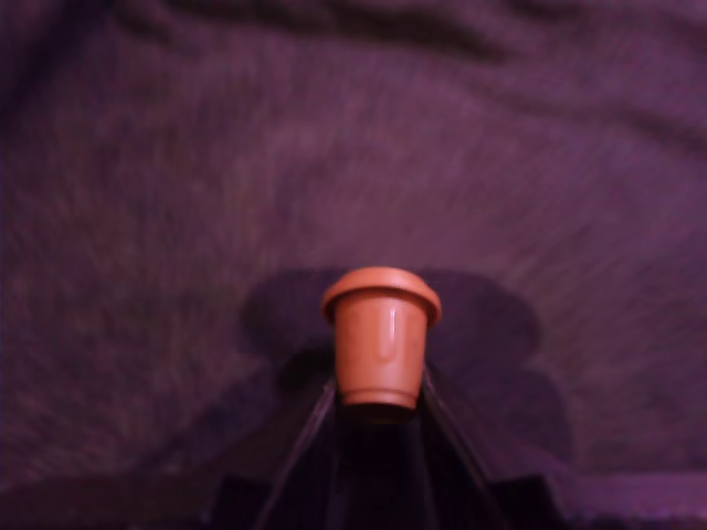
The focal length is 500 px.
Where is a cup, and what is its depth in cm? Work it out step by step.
Pixel: (381, 309)
Edges: (376, 404), (383, 267)
Size in the image = √((383 − 376)² + (404 − 267)²) = 137 px
True size ≈ 3.2 cm
Distance from the camera = focal length × true size ÷ size in the image = 500 × 3.2 ÷ 137 = 11.7 cm
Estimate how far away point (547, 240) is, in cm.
18.8
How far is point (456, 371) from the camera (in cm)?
14.9
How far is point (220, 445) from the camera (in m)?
0.124
